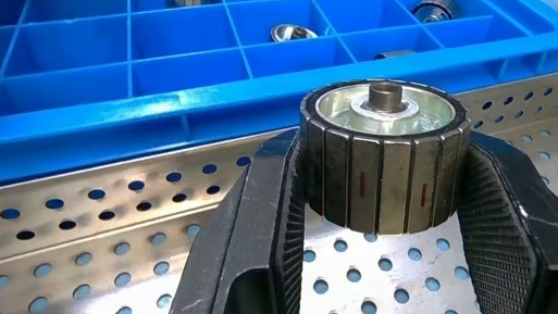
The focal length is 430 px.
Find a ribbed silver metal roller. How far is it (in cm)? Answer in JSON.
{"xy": [384, 142], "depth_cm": 7.6}
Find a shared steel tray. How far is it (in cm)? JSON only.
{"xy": [87, 246], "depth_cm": 16.6}
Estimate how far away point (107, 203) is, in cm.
16.5
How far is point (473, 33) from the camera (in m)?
0.273
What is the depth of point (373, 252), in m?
0.184
